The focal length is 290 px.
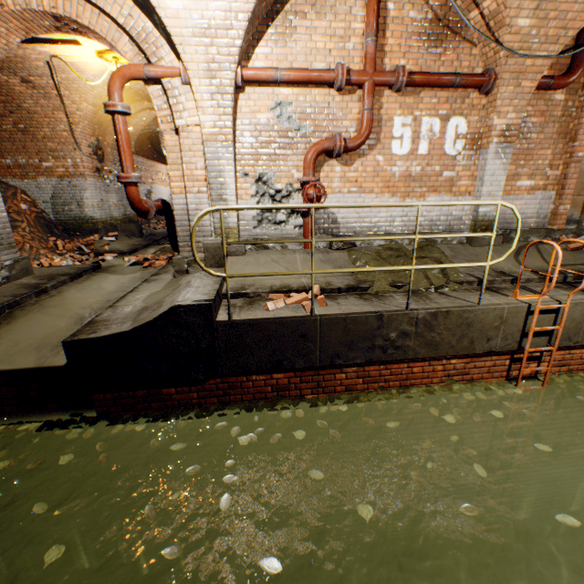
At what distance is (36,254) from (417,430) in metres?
9.86

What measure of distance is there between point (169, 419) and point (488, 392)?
4.51m

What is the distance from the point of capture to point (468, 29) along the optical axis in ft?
15.9

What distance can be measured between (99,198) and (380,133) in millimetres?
9534

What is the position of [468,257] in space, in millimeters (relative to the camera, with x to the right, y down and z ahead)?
(3316, -643, 5484)

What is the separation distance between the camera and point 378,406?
3.79 meters

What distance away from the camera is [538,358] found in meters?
4.26

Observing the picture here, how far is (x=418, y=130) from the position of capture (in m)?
5.23

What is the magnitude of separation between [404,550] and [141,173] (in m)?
16.1

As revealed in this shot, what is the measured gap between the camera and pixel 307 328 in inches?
142

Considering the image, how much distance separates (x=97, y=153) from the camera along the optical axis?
982 cm

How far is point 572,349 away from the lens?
4.29m

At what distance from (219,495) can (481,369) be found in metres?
4.25

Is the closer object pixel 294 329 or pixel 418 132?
pixel 294 329

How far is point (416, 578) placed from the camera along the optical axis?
478 cm

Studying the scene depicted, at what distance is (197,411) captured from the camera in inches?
152

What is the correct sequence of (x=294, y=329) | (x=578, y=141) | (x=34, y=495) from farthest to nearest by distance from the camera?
(x=578, y=141) > (x=34, y=495) > (x=294, y=329)

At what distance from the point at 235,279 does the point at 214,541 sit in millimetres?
4157

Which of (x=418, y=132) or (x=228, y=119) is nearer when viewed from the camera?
(x=228, y=119)

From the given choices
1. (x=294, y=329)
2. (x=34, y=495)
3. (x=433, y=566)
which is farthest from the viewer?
(x=433, y=566)

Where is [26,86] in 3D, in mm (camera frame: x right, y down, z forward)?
(-6961, -5404, 7668)

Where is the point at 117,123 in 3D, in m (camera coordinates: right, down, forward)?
(-2.69, -2.59, 4.50)

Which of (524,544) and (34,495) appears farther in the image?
(524,544)
